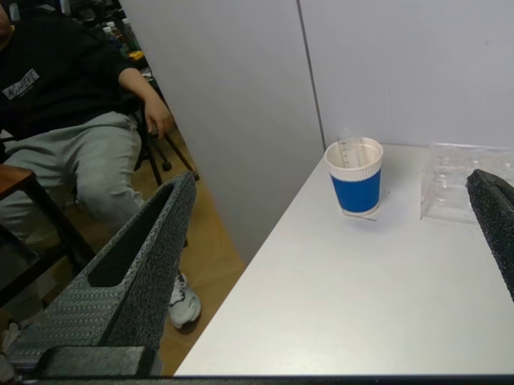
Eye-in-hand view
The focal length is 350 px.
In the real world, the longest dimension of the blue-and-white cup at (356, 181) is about 4.4 inches.
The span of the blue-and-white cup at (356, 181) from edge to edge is 2.6 inches.
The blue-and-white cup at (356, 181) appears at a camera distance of 18.2 inches.
